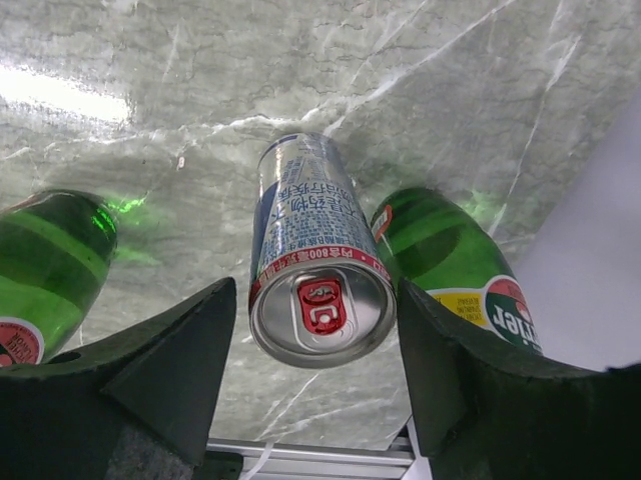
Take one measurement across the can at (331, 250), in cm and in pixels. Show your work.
True size ≈ 4.6 cm
Edges: (252, 250), (376, 250)
Size in pixels = 376 − 252 = 124 px
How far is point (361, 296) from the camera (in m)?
0.14
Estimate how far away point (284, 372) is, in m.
0.35
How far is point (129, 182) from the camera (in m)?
0.24
